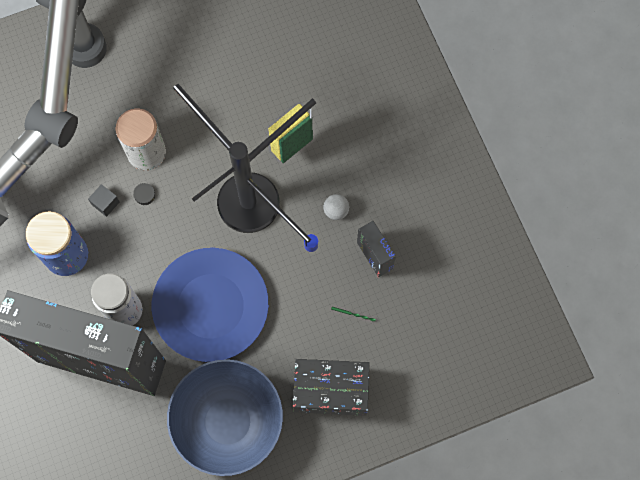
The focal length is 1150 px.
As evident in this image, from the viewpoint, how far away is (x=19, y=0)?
287.0 cm

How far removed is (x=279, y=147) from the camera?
1.829 m

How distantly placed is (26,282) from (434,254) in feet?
2.218

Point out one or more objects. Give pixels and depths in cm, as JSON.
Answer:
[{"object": "box", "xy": [81, 343], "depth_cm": 159.3}, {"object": "cap", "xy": [144, 194], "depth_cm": 191.9}]

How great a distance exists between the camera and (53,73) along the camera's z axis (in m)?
1.725

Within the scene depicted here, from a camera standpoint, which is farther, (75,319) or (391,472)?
(391,472)

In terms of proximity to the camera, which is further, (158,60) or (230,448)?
(158,60)

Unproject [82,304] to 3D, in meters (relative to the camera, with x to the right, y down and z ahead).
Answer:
(-0.390, 0.106, 1.881)

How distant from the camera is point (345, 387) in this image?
177.9cm

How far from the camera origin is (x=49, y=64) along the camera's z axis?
1.724 m

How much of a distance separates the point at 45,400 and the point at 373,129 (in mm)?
706

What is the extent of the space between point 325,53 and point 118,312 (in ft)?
1.947

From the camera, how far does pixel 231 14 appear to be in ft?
6.634

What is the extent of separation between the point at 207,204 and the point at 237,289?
0.157 metres

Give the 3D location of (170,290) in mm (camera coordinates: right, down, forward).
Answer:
(-245, 83, 1876)

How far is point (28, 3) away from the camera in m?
2.868

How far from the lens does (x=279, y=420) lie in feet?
5.838

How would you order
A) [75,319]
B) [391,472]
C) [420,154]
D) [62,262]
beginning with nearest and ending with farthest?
[75,319]
[62,262]
[420,154]
[391,472]
